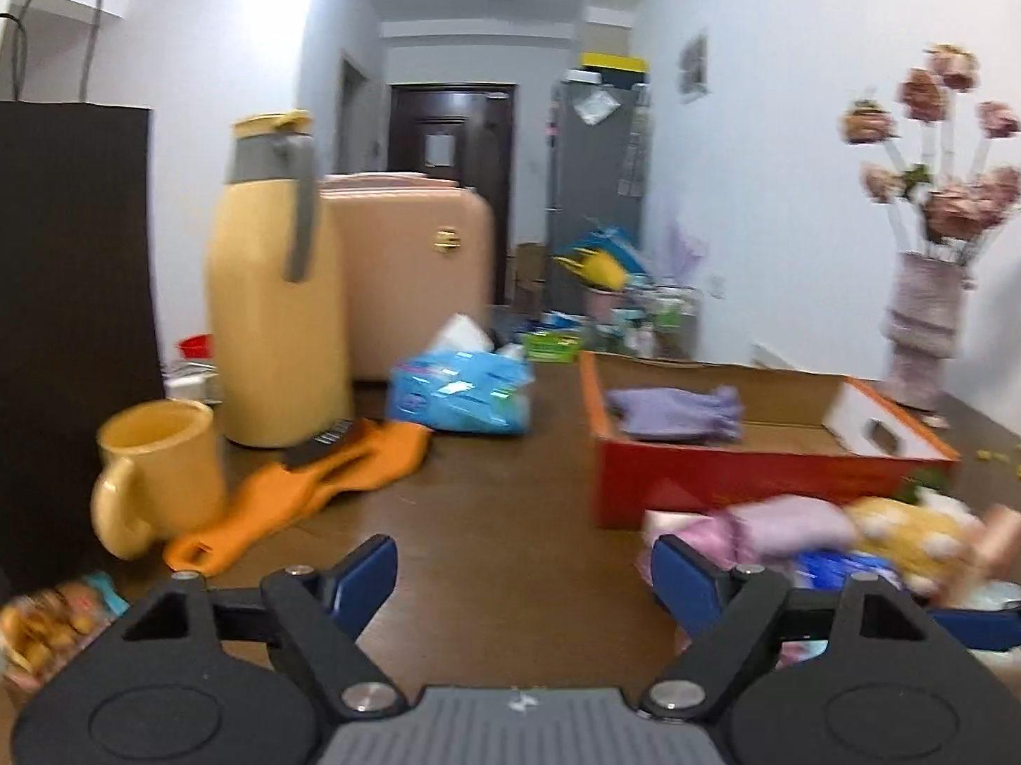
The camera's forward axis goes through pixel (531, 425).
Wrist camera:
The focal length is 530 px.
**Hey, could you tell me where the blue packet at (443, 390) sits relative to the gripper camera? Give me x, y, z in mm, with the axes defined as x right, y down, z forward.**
(-78, -22, 504)

